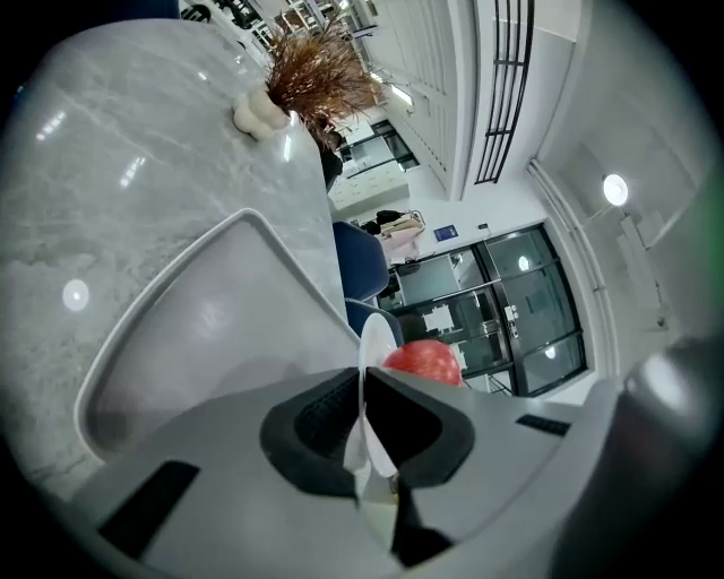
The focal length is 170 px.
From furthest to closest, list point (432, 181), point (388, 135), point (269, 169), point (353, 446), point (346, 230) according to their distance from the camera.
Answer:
point (388, 135)
point (432, 181)
point (346, 230)
point (269, 169)
point (353, 446)

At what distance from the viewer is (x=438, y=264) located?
3382 millimetres

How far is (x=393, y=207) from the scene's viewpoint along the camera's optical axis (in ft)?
11.86

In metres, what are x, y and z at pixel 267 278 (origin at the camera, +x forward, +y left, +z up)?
(0.185, 0.109, 0.010)

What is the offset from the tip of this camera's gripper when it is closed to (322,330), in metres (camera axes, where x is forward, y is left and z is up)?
(0.154, 0.068, -0.016)

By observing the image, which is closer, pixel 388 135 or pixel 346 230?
pixel 346 230

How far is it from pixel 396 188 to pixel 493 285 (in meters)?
2.81

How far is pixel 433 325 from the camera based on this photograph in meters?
3.20

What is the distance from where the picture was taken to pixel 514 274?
9.264ft

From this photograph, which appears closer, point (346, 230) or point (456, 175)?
point (346, 230)

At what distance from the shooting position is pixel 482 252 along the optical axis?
3.06 meters

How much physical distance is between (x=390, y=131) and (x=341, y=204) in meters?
3.58

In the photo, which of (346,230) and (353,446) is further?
(346,230)

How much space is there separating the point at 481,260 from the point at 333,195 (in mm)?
3559

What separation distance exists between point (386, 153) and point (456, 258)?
3497 mm

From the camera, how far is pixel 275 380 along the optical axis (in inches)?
6.13

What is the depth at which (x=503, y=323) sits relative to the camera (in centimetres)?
272.6

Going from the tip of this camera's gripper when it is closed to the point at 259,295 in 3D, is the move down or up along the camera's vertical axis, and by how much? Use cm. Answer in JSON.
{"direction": "up", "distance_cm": 4.4}

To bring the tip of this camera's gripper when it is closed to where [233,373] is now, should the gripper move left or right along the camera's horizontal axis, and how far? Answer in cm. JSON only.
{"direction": "left", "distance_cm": 11.6}

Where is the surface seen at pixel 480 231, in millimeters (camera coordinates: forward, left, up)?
(2938, -2393, 1126)

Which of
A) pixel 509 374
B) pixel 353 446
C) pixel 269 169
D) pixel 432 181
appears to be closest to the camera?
pixel 353 446

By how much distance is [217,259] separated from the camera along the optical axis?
12.9 cm

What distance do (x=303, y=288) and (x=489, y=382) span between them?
4052 millimetres

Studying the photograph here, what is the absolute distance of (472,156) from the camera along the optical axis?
2.11 meters

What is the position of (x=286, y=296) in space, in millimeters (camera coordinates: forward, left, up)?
(209, 95, -12)

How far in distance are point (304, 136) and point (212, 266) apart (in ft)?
2.06

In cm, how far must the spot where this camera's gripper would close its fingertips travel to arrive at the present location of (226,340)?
12.3
